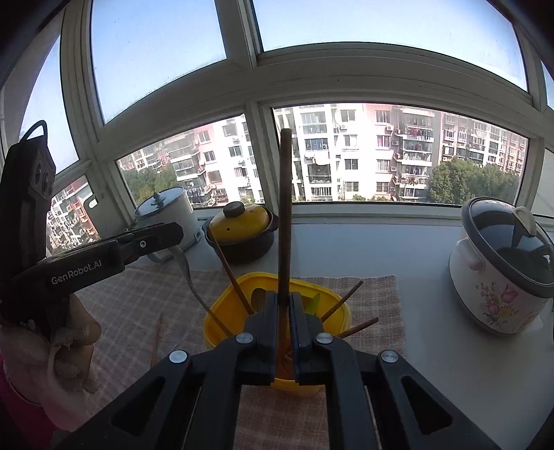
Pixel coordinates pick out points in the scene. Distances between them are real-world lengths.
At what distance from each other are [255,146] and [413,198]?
0.465 meters

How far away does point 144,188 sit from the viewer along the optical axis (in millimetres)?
723

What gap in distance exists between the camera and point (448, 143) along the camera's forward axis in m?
0.387

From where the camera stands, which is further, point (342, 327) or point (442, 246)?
point (442, 246)

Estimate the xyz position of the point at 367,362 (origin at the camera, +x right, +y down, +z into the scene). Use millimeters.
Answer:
(33, 46, 66)

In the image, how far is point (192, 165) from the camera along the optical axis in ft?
2.027

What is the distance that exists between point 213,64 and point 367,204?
1.813ft

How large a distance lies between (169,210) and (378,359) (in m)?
0.556

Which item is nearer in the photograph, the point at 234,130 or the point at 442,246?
the point at 442,246

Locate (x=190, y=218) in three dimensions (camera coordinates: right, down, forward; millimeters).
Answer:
(-254, -64, 570)

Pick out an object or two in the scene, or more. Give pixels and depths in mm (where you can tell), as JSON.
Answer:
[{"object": "brown chopstick", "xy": [285, 208]}, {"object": "yellow container", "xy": [222, 312], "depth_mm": 236}]

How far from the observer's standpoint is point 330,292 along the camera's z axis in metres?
0.220

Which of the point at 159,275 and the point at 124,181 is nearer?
the point at 159,275

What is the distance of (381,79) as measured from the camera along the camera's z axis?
0.999 feet

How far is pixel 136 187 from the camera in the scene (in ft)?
2.394

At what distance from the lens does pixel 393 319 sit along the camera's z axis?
1.001 ft

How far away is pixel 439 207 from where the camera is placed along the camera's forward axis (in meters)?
0.497
